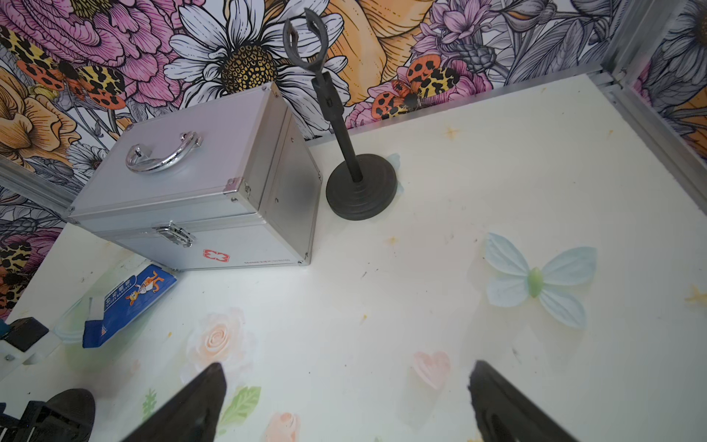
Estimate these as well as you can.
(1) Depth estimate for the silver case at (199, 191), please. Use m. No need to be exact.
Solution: 0.24
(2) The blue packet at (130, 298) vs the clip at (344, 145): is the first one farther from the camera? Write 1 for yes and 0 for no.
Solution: 1
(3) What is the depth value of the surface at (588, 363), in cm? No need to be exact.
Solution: 22
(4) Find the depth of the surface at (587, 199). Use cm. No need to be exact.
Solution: 29
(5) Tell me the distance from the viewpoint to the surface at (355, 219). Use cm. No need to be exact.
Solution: 37
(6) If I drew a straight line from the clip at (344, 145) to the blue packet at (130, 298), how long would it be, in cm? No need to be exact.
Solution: 39
